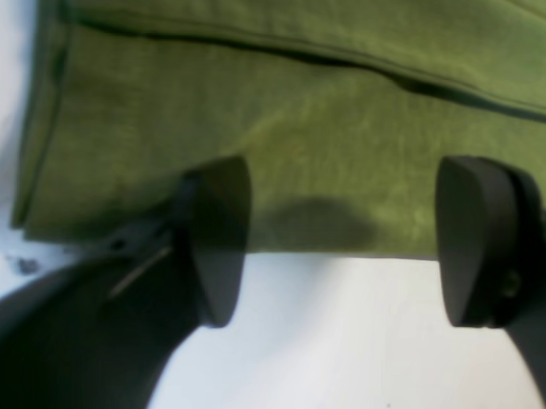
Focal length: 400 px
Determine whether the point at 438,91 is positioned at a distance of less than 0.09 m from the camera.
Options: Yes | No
No
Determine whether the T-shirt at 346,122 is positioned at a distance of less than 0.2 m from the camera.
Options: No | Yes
Yes
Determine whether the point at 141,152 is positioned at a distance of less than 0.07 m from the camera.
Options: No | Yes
No
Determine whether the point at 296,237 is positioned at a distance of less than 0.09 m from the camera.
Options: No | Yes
No
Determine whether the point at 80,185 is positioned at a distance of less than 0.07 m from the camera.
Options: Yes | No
No
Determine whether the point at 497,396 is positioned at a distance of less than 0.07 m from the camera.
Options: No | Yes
No
